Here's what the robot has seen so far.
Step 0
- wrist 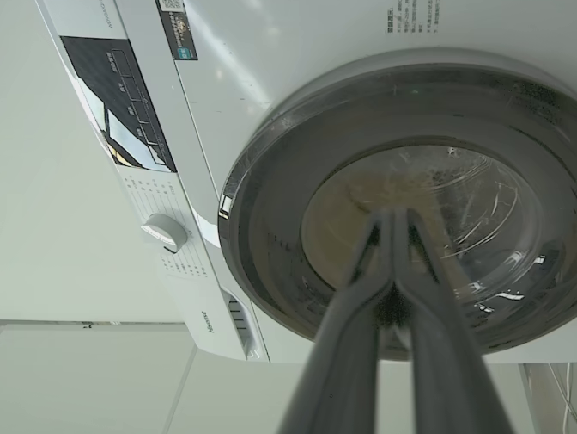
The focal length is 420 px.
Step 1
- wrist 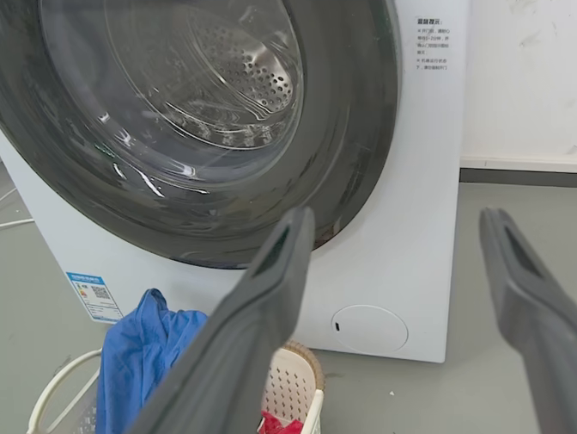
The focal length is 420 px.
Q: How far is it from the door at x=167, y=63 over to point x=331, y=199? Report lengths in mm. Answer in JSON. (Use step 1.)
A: {"answer_mm": 259}
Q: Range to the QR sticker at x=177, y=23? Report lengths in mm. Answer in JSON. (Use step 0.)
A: {"answer_mm": 415}
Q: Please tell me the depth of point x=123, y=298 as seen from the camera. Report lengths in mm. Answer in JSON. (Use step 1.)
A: {"answer_mm": 763}
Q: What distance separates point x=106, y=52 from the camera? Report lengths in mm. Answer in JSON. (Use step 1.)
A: {"answer_mm": 551}
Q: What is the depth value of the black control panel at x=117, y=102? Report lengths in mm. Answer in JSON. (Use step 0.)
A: {"answer_mm": 500}
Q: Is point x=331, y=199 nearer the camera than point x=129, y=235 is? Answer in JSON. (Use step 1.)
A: {"answer": true}
